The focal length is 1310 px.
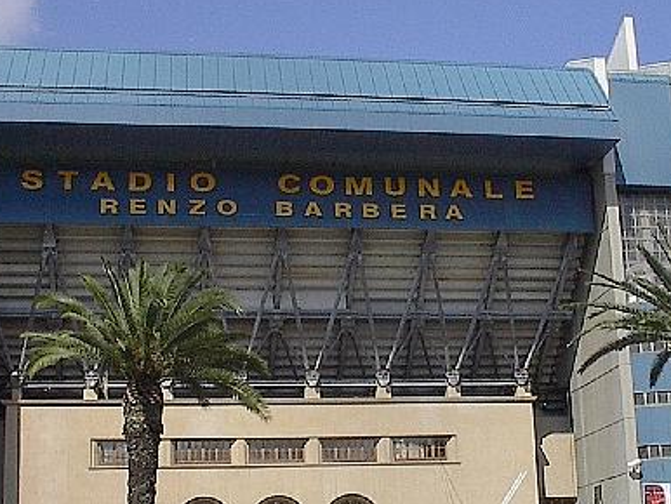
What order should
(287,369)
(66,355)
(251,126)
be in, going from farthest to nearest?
(287,369) → (251,126) → (66,355)

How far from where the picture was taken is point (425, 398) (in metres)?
47.9

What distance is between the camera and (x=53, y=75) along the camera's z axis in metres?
44.0

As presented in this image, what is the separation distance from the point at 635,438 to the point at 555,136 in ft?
35.2

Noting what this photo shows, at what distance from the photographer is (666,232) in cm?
4665

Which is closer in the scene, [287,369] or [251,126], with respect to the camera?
[251,126]

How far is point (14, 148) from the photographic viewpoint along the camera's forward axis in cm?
4374

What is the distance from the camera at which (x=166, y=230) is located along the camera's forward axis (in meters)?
45.9

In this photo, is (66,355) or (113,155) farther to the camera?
(113,155)

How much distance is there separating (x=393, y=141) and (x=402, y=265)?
5873mm

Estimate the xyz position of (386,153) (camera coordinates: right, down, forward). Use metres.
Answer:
(1.75, -3.34, 44.79)

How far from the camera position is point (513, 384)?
1956 inches

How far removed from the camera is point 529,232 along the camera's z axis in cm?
4705

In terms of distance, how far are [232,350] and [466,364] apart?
2051 cm

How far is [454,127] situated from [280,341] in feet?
37.4

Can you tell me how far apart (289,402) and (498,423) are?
7.71 m

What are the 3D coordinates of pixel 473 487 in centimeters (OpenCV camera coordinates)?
(496, 847, 4668)

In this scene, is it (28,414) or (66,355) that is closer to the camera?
(66,355)

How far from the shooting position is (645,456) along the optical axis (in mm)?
44349

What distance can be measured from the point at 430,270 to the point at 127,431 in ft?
64.4

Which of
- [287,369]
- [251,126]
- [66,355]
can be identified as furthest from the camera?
[287,369]

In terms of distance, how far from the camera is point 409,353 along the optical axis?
51109 millimetres

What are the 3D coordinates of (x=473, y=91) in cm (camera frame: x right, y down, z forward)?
(478, -555, 4545)
